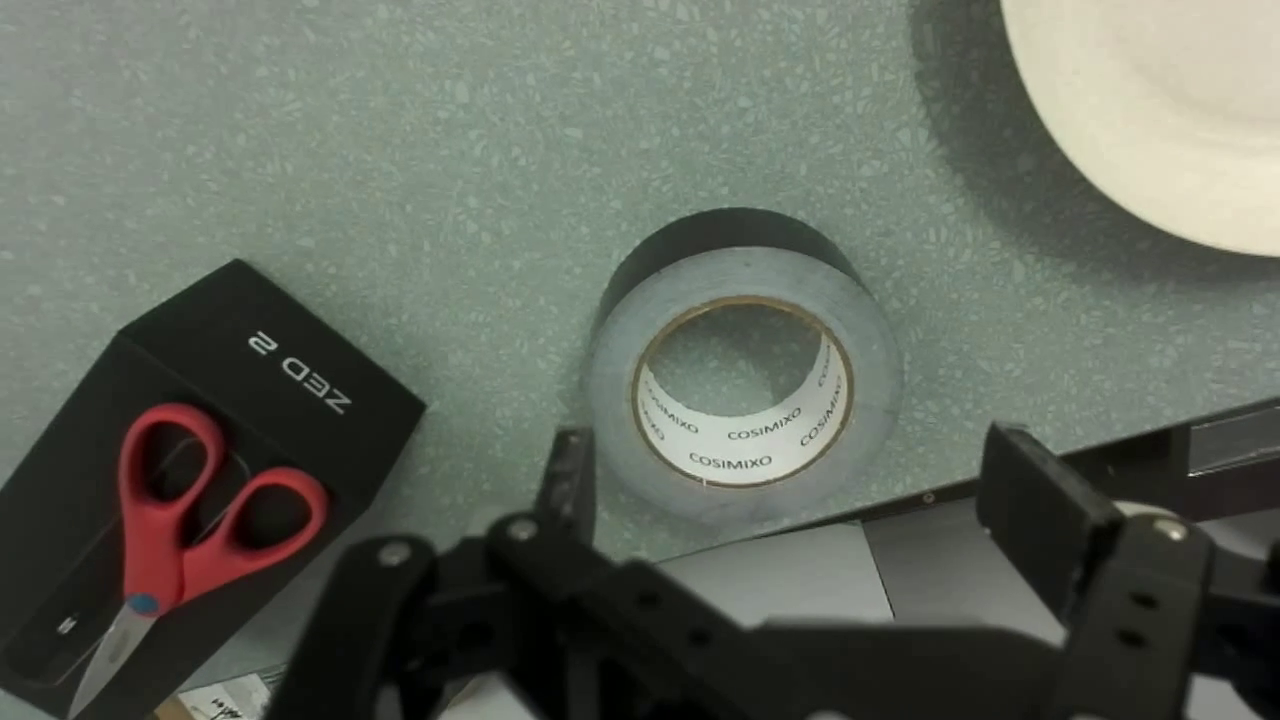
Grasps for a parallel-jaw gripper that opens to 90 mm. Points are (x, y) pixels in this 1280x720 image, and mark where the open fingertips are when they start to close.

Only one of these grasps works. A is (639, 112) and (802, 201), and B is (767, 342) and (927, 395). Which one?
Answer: B

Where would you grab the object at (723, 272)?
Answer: [[577, 387], [674, 372]]

